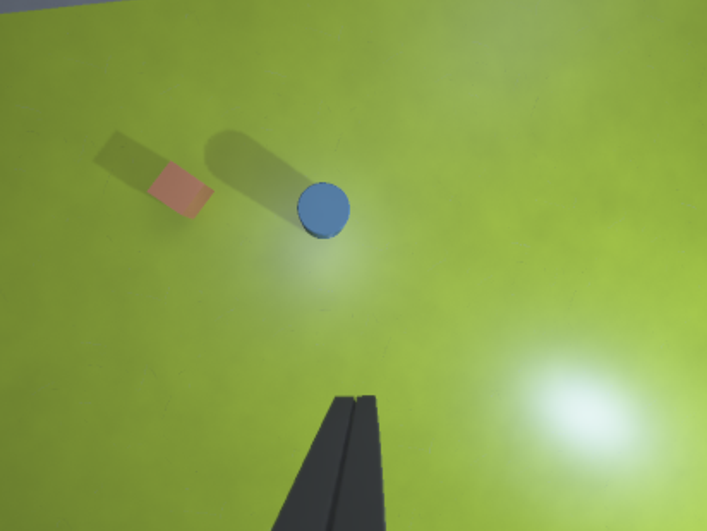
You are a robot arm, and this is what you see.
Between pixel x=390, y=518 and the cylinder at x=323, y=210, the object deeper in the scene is pixel x=390, y=518.
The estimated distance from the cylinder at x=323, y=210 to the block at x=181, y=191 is 4 inches.
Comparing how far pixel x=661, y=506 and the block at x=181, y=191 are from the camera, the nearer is the block at x=181, y=191.
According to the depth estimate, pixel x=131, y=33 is 14 inches from the camera.
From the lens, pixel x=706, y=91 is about 15 inches away.
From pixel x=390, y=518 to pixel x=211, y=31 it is 18 inches.
